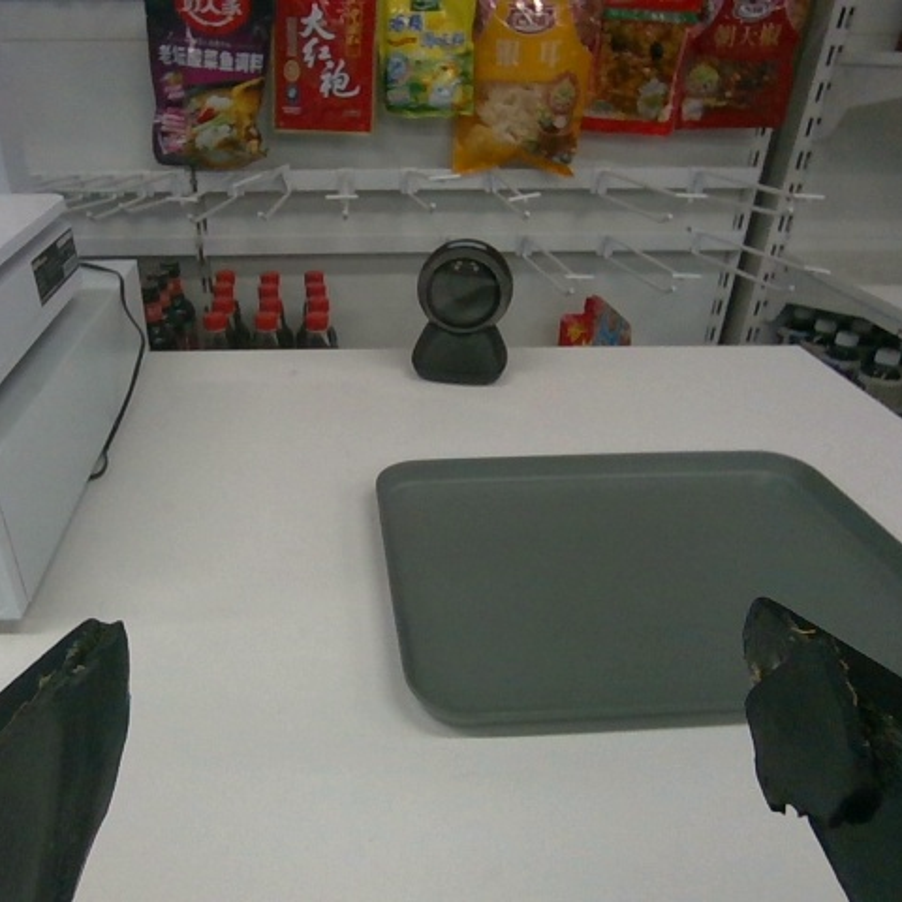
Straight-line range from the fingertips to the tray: 15.9 inches.
